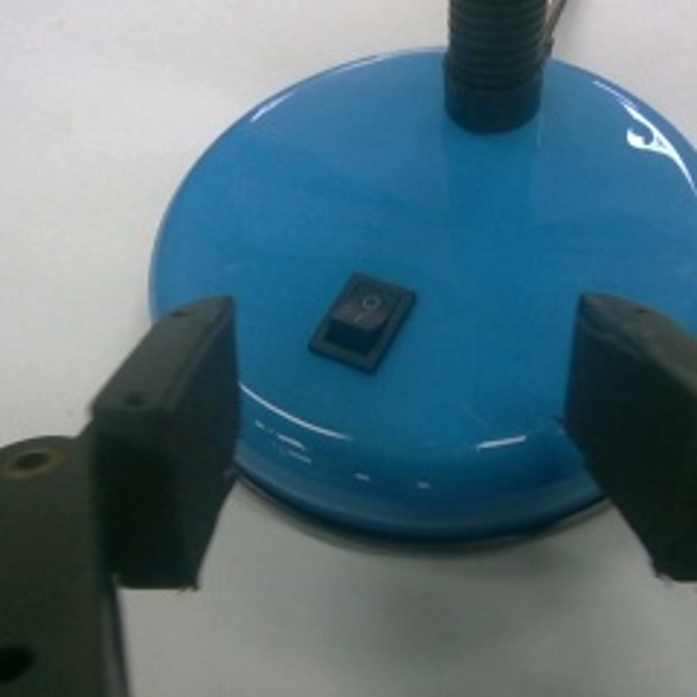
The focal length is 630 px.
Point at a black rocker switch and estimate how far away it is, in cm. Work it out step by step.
Pixel: (352, 335)
Edge pixels: (333, 305), (391, 337)
Size in the image = sqrt((391 - 333)^2 + (337 - 305)^2) = 66 px
True size: about 1.4 cm
Depth = focal length * true size / size in the image = 630 * 1.4 / 66 = 13.4 cm
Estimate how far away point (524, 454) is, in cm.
11.9
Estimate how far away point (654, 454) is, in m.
0.079
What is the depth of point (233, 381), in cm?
9.8
